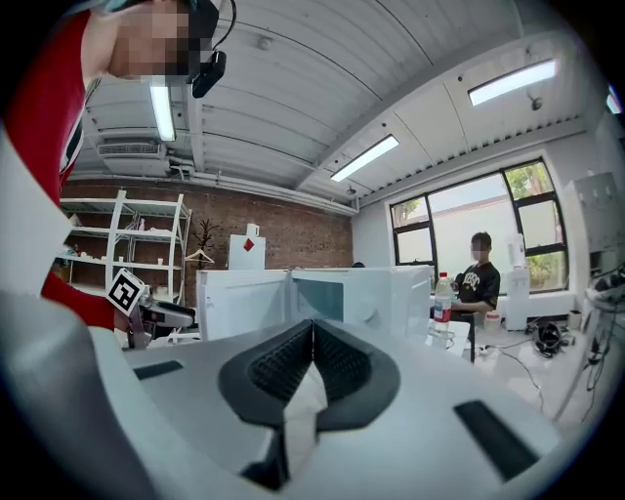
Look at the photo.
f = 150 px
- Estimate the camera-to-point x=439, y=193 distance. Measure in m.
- Approximately 2.38m
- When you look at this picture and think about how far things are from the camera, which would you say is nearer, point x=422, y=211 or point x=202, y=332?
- Point x=202, y=332
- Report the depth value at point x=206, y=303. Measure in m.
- Approximately 0.27m
